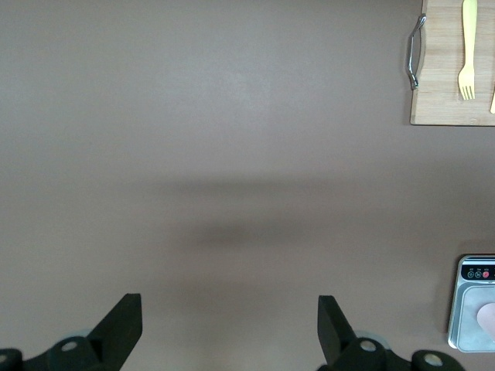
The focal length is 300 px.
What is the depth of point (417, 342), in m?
0.623
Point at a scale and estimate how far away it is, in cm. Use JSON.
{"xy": [464, 310], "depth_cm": 57.5}
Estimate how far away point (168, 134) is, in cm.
53.2
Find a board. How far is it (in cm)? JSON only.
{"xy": [441, 78], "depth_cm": 51.0}
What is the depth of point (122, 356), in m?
0.127
